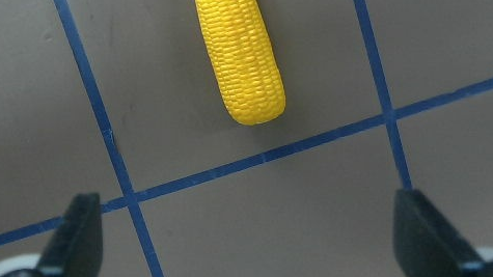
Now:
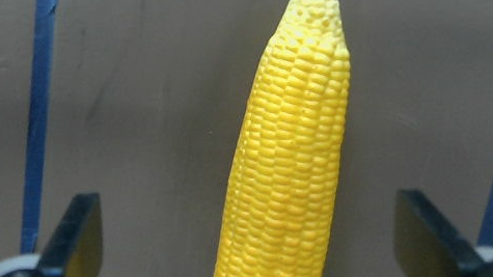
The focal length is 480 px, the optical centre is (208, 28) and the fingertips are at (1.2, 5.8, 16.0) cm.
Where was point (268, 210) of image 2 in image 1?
[225, 29]
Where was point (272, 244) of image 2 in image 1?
[236, 44]
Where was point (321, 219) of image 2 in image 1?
[254, 22]
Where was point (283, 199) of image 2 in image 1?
[229, 18]
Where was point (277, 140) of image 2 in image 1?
out of view
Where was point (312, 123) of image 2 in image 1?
out of view
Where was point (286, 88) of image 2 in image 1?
out of view
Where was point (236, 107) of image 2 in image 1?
out of view
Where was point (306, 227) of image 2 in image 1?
[249, 29]
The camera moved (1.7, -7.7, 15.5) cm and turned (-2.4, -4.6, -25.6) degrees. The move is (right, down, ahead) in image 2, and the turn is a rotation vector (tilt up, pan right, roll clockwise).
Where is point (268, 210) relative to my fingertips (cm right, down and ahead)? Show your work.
Match in image 1: (225, 29)
Lens distortion: small
Corrected for the turn = (225, 29) rotated by (2.4, 4.6, 25.6) degrees = (265, 25)
Disparity in y = 25 - 210 = -185 px
Pixels from centre = 25 - 28 = -3 px
Depth = (focal length · move down - pixels from centre · move ahead) / disparity = (480 · (-7.7) - (-3) · 15.5) / (-185) = (-3696 - (-46.5)) / (-185) = -3649.5 / (-185) = 19.7 cm
Right of the camera = (x - centre x) · depth / focal length = (268 - 208) · 19.7 / 480 = 2.5 cm
Down from the camera = (y - centre y) · depth / focal length = (210 - 28) · 19.7 / 480 = 7.5 cm
Offset = (right, down, depth) - fingertips = (2.5, 7.5, 19.7) - (1.2, 5.8, 16.0) = (1.3, 1.7, 3.7) cm
Between the fingers? no
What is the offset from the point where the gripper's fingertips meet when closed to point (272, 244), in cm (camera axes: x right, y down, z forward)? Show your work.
Match in image 1: (236, 44)
Lens distortion: small
Corrected for the turn = (236, 44) rotated by (2.4, 4.6, 25.6) degrees = (268, 44)
Disparity in y = 44 - 244 = -200 px
Pixels from centre = 44 - 28 = 16 px
Depth = (focal length · move down - pixels from centre · move ahead) / disparity = (480 · (-7.7) - 16 · 15.5) / (-200) = (-3696 - 248) / (-200) = -3944 / (-200) = 19.7 cm
Right of the camera = (x - centre x) · depth / focal length = (272 - 208) · 19.7 / 480 = 2.6 cm
Down from the camera = (y - centre y) · depth / focal length = (244 - 28) · 19.7 / 480 = 8.9 cm
Offset = (right, down, depth) - fingertips = (2.6, 8.9, 19.7) - (1.2, 5.8, 16.0) = (1.4, 3.1, 3.7) cm
Between the fingers? no
